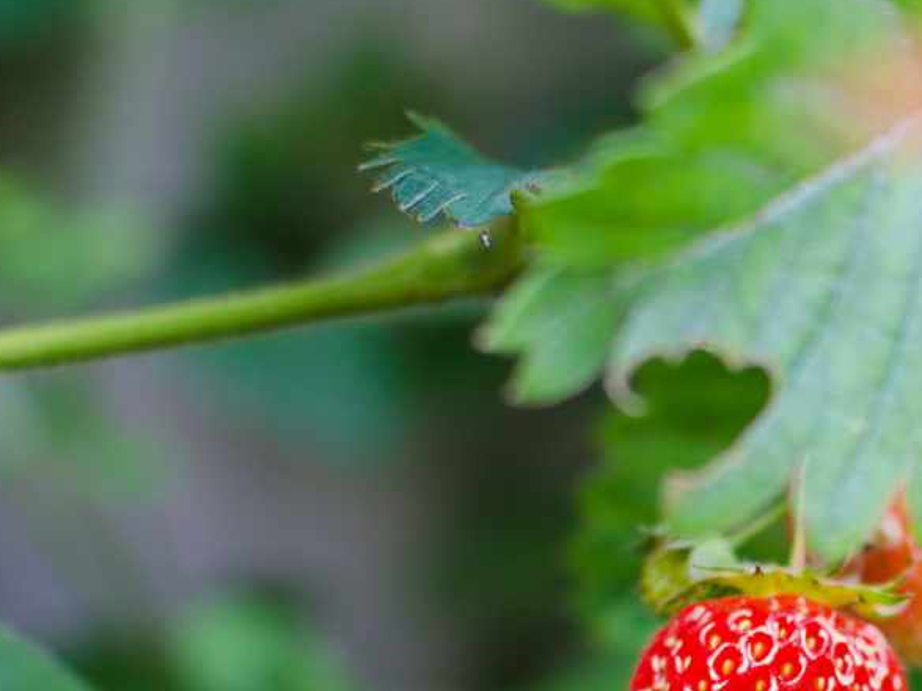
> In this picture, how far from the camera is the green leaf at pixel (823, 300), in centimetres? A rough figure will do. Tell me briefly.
The camera is separated from the green leaf at pixel (823, 300) by 24 cm.
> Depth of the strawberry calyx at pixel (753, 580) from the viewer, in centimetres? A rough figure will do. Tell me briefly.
The estimated depth of the strawberry calyx at pixel (753, 580) from the camera is 26 cm.
